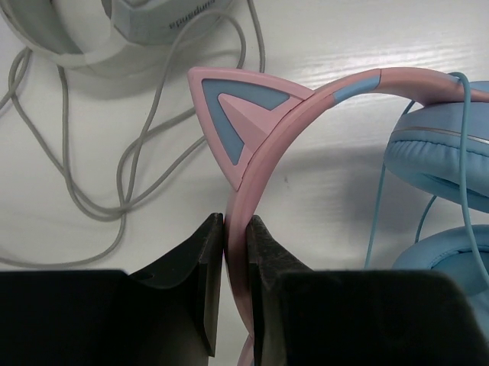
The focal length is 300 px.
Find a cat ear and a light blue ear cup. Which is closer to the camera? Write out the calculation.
Cat ear: at (240, 104), depth ≈ 11.9 cm
Light blue ear cup: at (445, 252), depth ≈ 18.0 cm
Compare the depths: 11.9 < 18.0
Closer: cat ear
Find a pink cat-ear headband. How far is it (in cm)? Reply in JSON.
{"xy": [252, 113], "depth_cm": 11.9}
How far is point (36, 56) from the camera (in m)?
0.278
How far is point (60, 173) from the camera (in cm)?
28.1
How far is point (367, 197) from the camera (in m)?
0.245
